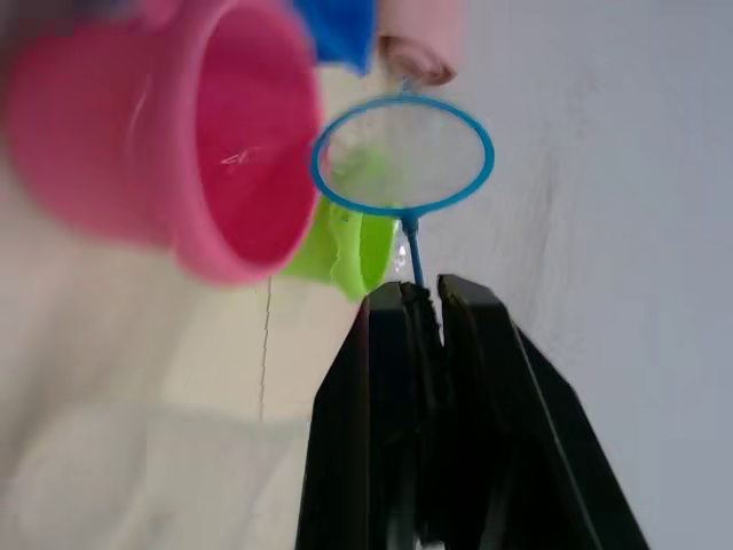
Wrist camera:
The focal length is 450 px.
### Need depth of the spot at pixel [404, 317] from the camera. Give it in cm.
approximately 7.4 cm

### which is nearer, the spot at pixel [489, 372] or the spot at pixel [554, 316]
the spot at pixel [489, 372]

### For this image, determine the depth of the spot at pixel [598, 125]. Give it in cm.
approximately 63.5 cm

